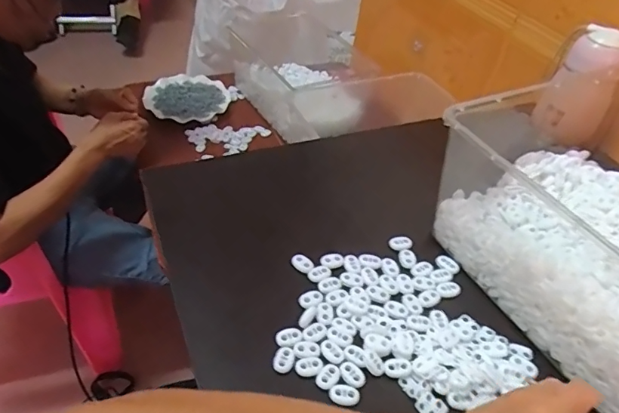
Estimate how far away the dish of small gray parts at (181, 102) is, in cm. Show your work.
Opposite edges: (142, 98), (231, 98)
Real span ~ 19.8 cm
Span in pixels = 231 - 142 = 89 px
Focal length ~ 470 px
Depth = focal length * real span / span in pixels = 470 * 19.8 / 89 = 104.6 cm
